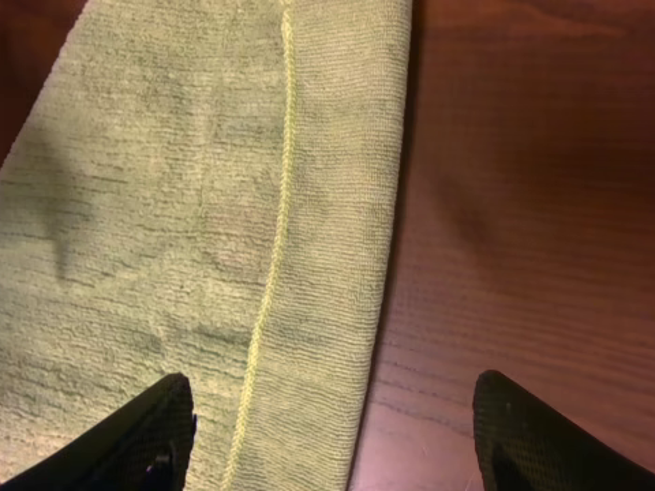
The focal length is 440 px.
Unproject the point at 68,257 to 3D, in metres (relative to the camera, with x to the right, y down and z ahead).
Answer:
(-0.145, 0.007, 0.247)

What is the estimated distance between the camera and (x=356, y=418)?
0.19 metres

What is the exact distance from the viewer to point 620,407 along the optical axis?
0.563 ft

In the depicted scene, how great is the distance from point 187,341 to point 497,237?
0.514 ft

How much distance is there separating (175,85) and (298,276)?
119mm

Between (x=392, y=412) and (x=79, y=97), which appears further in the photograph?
(x=79, y=97)

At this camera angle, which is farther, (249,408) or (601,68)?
(249,408)

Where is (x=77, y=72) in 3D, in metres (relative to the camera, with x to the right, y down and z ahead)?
(-0.139, -0.096, 0.244)

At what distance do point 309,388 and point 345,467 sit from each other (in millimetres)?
37

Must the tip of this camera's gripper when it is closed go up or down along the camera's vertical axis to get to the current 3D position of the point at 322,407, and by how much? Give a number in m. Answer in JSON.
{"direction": "down", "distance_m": 0.035}

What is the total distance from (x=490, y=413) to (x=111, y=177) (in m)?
0.22

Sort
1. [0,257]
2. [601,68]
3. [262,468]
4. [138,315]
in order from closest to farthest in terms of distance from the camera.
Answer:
[601,68] < [262,468] < [138,315] < [0,257]

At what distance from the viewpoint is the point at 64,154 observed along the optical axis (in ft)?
0.81

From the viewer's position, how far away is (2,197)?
0.26m

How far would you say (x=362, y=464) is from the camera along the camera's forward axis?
0.658ft

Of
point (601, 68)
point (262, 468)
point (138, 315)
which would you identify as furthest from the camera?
point (138, 315)

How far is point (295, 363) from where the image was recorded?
0.20 meters

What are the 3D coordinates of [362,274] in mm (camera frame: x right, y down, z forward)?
(15, 12, 186)

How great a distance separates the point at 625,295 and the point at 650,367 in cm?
2.9

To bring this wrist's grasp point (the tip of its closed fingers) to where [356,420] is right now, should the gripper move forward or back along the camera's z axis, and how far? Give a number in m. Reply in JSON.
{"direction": "forward", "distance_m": 0.094}

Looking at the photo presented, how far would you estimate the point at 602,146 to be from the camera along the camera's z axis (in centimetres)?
17.3

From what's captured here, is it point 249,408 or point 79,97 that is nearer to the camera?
point 249,408

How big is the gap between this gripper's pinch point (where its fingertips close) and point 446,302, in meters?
0.11

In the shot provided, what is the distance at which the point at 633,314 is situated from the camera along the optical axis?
0.17 metres

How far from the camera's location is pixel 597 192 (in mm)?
174

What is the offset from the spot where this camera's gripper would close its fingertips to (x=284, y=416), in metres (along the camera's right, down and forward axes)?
(-0.019, 0.042, 0.102)

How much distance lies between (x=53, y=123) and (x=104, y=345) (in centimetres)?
12.9
